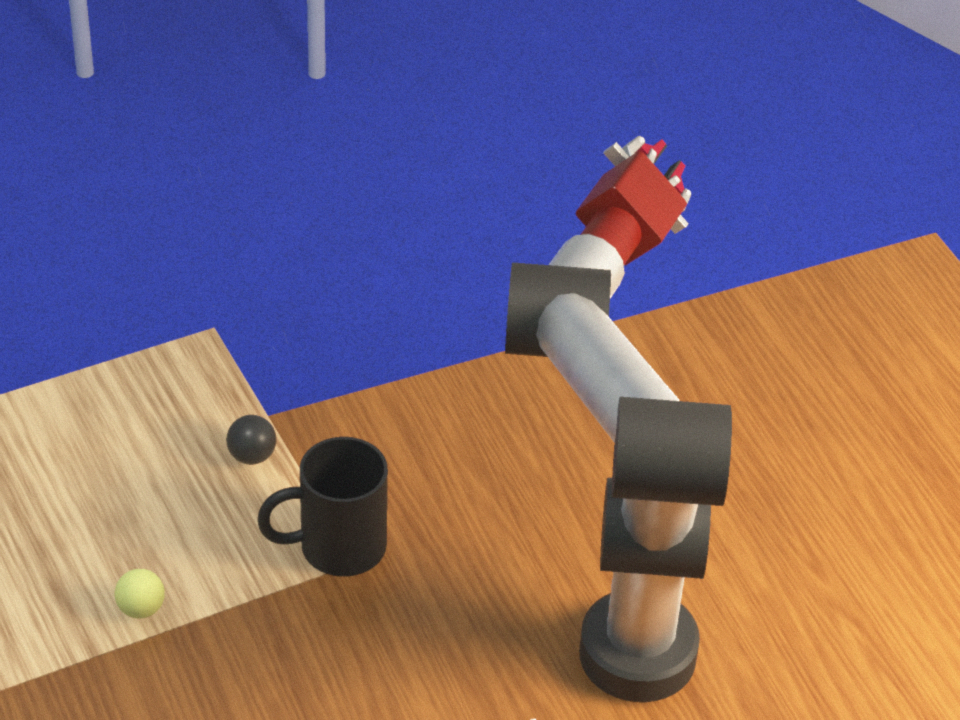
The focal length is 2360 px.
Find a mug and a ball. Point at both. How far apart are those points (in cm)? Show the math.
Mug: pixel (335, 522), depth: about 188.9 cm
Ball: pixel (251, 439), depth: about 199.0 cm
Difference across the image: about 10.0 cm
Depth difference = 199.0 - 188.9 = 10.1 cm
Total distance = sqrt(difference across the image^2 + depth difference^2) = sqrt(10.0^2 + 10.1^2) = 14.2 cm
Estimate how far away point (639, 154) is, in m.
1.937
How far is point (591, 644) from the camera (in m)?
1.853
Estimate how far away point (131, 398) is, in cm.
207.0
